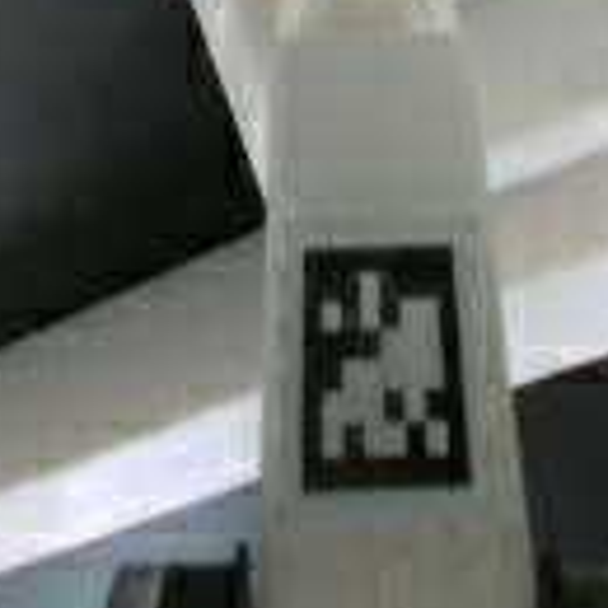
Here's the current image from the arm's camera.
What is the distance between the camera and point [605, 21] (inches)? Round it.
6 inches, roughly.
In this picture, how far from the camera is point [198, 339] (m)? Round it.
0.19 meters.
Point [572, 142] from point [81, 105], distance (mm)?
Approximately 113 millimeters.
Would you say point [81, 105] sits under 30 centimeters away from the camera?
yep
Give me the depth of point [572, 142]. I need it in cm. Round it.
14 centimeters or so.
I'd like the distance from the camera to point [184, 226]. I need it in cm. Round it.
Estimated at 20 centimeters.
